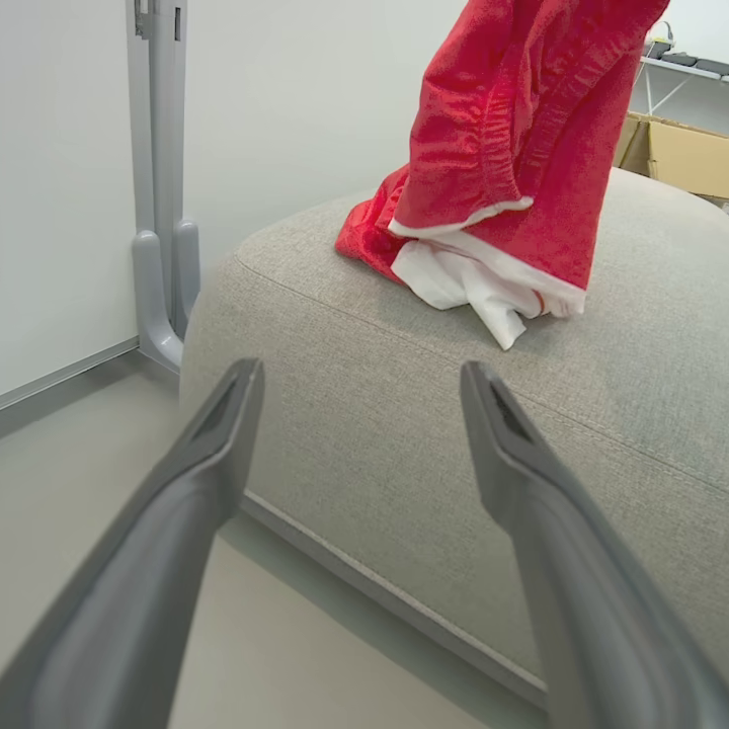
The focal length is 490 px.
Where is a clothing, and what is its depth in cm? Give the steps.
Location: (507, 153)
Edge pixels: (421, 86), (607, 185)
Size in the image = sqrt((607 - 421)**2 + (185 - 86)**2) = 211 px
True size ~ 12.9 cm
Depth = focal length * true size / size in the image = 490 * 12.9 / 211 = 30.0 cm
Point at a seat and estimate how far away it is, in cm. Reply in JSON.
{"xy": [374, 432], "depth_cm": 37.3}
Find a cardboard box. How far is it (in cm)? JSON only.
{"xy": [692, 157], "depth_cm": 153.0}
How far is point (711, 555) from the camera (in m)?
0.296
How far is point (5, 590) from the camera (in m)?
0.469
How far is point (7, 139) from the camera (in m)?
0.466
